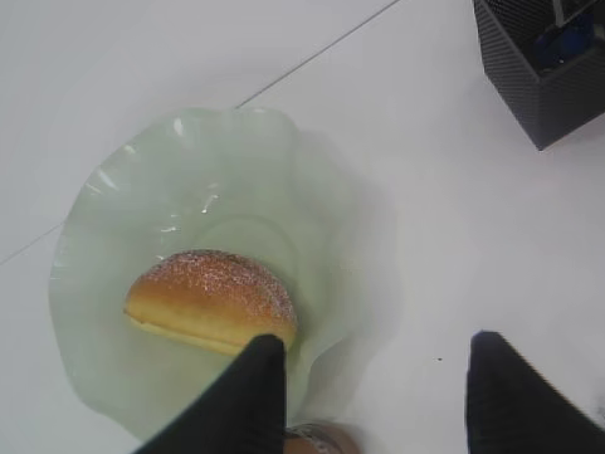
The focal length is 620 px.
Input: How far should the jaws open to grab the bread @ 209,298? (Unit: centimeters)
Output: Roughly 6.0 centimeters
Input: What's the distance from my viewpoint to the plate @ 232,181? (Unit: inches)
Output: Roughly 17.5 inches
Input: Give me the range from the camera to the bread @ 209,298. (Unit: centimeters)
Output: Roughly 37.2 centimeters
